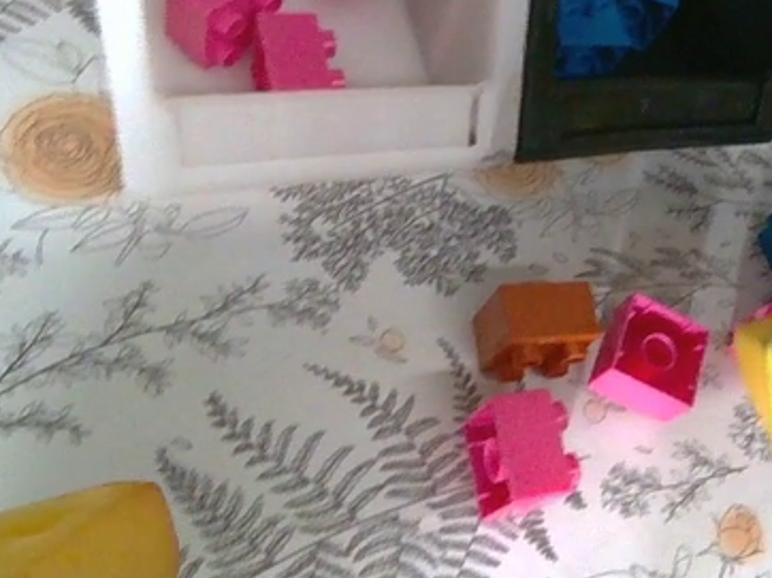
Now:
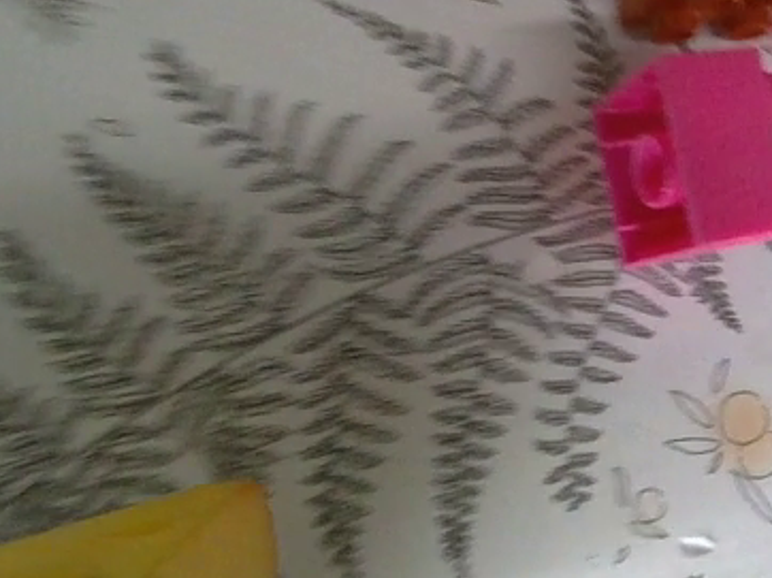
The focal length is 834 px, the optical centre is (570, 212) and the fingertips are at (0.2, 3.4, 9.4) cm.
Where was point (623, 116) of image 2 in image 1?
[478, 427]
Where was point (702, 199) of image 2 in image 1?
[517, 477]
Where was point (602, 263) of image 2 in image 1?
[468, 518]
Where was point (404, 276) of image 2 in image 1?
[346, 529]
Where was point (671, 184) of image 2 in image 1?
[502, 468]
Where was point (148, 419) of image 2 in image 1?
out of view
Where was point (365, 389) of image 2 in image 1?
out of view
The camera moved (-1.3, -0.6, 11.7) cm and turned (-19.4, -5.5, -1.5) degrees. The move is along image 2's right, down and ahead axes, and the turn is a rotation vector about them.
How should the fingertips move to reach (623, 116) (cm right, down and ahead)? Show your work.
Match in image 1: (478, 427)
Lens distortion: small
Without the rotation = (478, 427) rotated by (19.4, 5.5, 1.5) degrees = (559, 138)
Shift in x = 559 - 623 = -64 px
Pixels from centre = 559 - 570 = -11 px
Depth = (focal length * move right - pixels from centre * move ahead) / shift = (834 * (-1.3) - (-11) * 11.7) / (-64) = (-1084.2 - (-128.7)) / (-64) = -955.5 / (-64) = 14.9 cm
Right of the camera = (x - centre x) * depth / focal length = (623 - 570) * 14.9 / 834 = 0.9 cm
Down from the camera = (y - centre y) * depth / focal length = (116 - 212) * 14.9 / 834 = -1.7 cm
From the fingertips = (right, down, depth) - fingertips = (0.9, -1.7, 14.9) - (0.2, 3.4, 9.4) = (0.7, -5.1, 5.5) cm
Between the fingers? no
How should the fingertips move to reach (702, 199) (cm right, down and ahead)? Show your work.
Match in image 1: (517, 477)
Lens distortion: small
Without the rotation = (517, 477) rotated by (19.4, 5.5, 1.5) degrees = (596, 185)
Shift in x = 596 - 702 = -106 px
Pixels from centre = 596 - 570 = 26 px
Depth = (focal length * move right - pixels from centre * move ahead) / shift = (834 * (-1.3) - 26 * 11.7) / (-106) = (-1084.2 - 304.2) / (-106) = -1388.4 / (-106) = 13.1 cm
Right of the camera = (x - centre x) * depth / focal length = (702 - 570) * 13.1 / 834 = 2.1 cm
Down from the camera = (y - centre y) * depth / focal length = (199 - 212) * 13.1 / 834 = -0.2 cm
From the fingertips = (right, down, depth) - fingertips = (2.1, -0.2, 13.1) - (0.2, 3.4, 9.4) = (1.9, -3.6, 3.7) cm
Between the fingers? no
